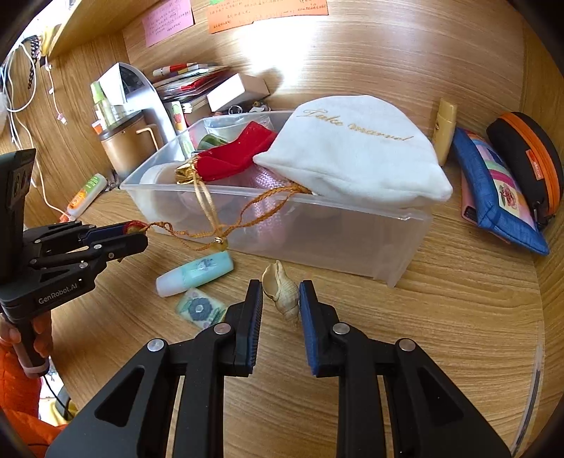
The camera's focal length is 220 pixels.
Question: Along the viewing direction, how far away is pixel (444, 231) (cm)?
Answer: About 17.4 cm.

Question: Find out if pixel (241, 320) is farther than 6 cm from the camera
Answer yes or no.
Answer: Yes.

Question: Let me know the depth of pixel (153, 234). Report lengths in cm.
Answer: About 22.5 cm.

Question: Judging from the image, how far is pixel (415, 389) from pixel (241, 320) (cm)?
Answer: About 7.1 cm.

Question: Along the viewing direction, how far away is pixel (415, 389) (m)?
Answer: About 0.044 m.

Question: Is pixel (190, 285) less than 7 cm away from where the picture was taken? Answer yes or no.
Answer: No.

